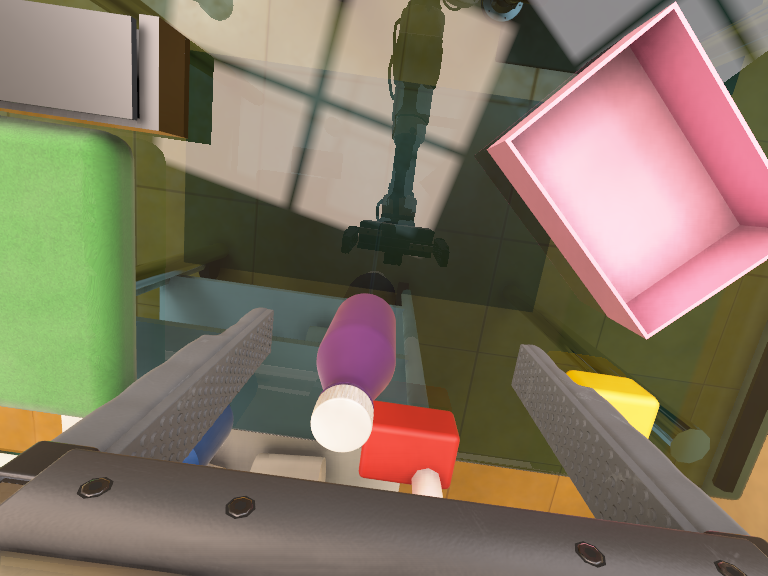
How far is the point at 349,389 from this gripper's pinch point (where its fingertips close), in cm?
3.8

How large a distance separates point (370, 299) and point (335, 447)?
0.532ft

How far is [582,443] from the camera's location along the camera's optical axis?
133 millimetres

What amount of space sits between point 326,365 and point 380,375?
0.04 metres

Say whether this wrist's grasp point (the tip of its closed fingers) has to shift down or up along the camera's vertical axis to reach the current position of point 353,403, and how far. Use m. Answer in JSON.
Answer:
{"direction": "down", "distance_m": 0.030}

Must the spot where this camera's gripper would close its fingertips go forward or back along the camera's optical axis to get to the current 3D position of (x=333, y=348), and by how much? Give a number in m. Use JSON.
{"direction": "forward", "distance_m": 0.063}

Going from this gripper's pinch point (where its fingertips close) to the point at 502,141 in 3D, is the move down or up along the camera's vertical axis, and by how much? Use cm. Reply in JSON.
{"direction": "up", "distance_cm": 14.4}

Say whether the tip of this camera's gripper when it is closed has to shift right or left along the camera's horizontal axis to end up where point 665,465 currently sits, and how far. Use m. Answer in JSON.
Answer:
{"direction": "right", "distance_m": 0.076}

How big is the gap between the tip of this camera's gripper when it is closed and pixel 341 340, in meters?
0.08

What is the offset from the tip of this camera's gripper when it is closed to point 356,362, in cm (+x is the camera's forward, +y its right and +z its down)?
(4.6, -2.3, 1.7)

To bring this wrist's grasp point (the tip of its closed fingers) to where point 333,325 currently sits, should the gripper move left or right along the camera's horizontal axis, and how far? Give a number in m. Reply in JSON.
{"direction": "left", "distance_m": 0.045}

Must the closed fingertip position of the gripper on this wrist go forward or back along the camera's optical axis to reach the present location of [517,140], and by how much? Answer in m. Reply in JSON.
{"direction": "forward", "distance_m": 0.136}

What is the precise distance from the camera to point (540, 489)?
4.141 ft

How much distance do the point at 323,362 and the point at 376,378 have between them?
0.04 m

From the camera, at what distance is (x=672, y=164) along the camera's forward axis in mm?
342

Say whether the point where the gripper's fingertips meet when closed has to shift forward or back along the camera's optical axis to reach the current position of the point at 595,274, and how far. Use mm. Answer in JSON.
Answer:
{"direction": "forward", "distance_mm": 115}

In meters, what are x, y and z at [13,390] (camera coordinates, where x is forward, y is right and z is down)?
(0.361, -0.343, 0.095)

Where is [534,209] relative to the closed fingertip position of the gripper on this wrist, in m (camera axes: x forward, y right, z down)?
(0.139, 0.128, -0.101)

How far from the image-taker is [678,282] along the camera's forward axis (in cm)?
34.6

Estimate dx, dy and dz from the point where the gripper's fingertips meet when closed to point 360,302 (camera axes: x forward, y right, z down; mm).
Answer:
(139, -26, -19)
